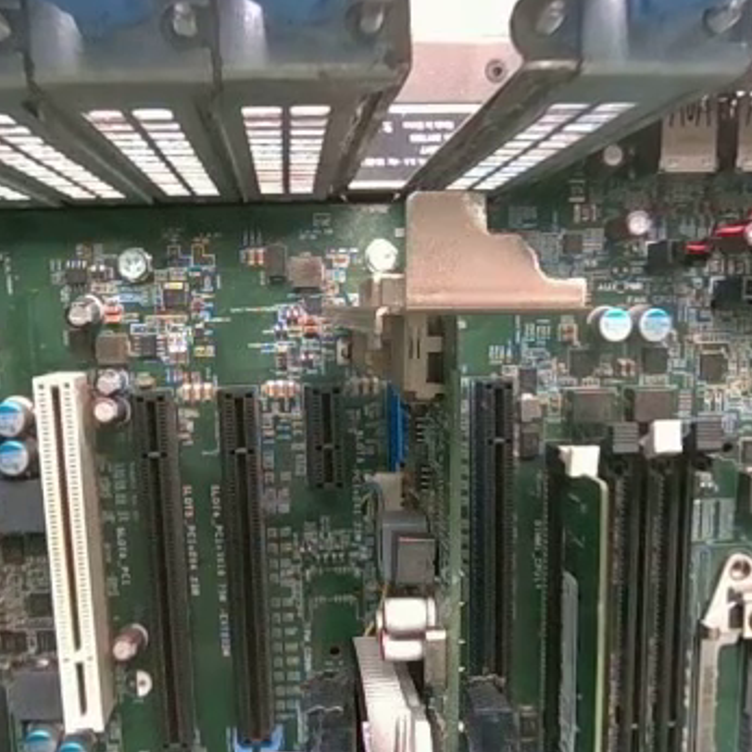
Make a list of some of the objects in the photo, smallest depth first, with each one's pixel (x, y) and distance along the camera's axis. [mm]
white expansion slot: [61, 400]; 193 mm
black expansion slot: [155, 411]; 204 mm
blue silver capacitor: [653, 324]; 206 mm
black expansion slot: [237, 407]; 206 mm
black expansion slot: [324, 431]; 208 mm
black expansion slot: [492, 400]; 208 mm

